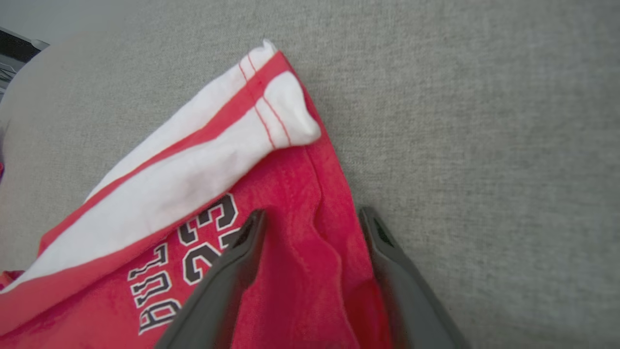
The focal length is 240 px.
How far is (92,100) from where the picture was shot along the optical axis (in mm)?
146

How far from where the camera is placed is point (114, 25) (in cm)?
14.6

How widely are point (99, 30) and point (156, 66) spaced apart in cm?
8.1

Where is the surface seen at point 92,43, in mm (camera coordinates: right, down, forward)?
(-150, -104, 157)

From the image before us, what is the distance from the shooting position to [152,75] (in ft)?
0.414

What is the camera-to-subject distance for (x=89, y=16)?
0.169 metres

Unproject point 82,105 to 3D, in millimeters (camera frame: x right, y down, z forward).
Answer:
(-150, -58, 152)

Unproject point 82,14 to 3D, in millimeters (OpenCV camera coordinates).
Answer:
(-181, -142, 177)

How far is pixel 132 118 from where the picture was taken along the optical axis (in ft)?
0.416

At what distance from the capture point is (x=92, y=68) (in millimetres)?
152

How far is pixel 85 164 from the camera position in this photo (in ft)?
0.471

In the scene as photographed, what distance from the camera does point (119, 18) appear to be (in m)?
0.144

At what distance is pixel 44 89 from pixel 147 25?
5.79 inches

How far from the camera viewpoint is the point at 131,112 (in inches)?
5.02
